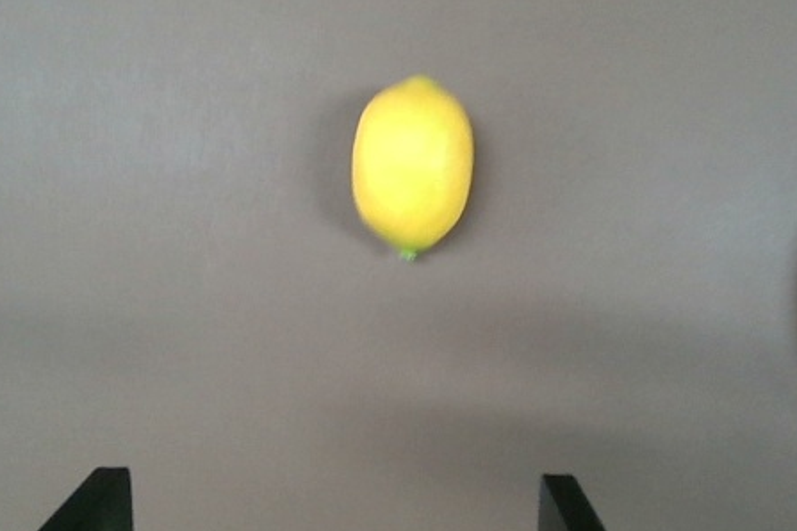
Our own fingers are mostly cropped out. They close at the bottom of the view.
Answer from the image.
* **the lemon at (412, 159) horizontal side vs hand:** right
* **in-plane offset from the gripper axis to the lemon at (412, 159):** 0.026 m right / 0.089 m up
